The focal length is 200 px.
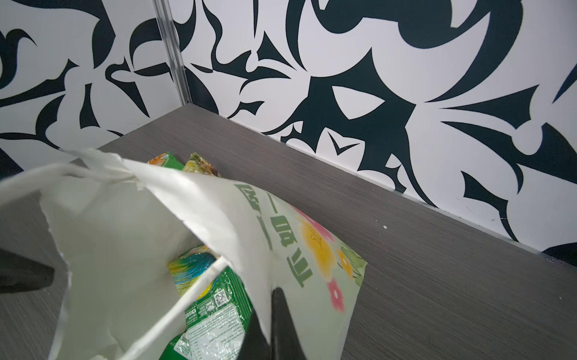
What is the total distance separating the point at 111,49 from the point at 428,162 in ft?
2.751

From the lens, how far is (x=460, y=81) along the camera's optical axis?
34.7cm

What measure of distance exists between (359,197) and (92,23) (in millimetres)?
756

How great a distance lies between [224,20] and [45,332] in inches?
26.15

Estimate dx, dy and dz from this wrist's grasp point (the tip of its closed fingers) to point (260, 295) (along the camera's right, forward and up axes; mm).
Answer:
(-5, -16, 9)

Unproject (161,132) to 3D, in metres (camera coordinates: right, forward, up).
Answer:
(-0.341, 0.604, 0.141)

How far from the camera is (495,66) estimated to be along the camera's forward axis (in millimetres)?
316

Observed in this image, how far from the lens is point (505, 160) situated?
36.8 centimetres

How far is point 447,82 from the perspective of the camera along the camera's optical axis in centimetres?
35.6

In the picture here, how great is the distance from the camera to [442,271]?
0.354m

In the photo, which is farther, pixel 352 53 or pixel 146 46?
pixel 146 46

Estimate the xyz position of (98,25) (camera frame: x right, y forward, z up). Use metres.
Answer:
(-0.444, 0.506, 0.369)

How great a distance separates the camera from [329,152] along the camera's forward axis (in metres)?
0.560

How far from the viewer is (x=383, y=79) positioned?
0.407 metres

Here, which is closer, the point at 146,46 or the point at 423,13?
the point at 423,13

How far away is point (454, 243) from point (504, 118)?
0.731 ft

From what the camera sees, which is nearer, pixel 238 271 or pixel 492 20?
pixel 238 271

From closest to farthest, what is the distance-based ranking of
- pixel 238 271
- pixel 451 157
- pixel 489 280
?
pixel 238 271 < pixel 489 280 < pixel 451 157

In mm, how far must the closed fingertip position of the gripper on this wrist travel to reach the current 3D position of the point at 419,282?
362

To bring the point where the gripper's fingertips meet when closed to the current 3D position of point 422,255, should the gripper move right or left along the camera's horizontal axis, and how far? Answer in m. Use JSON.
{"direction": "right", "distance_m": 0.273}

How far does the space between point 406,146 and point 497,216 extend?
224 millimetres

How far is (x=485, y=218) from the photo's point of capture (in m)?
0.433

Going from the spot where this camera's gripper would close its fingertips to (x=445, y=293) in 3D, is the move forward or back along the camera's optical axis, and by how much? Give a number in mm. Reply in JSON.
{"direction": "forward", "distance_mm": 235}

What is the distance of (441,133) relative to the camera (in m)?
0.400

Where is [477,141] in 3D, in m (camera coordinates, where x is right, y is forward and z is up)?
(0.377, 0.376, 0.072)

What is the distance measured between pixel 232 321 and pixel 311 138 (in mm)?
467

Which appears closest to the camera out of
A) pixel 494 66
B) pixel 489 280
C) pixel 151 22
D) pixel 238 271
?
pixel 238 271
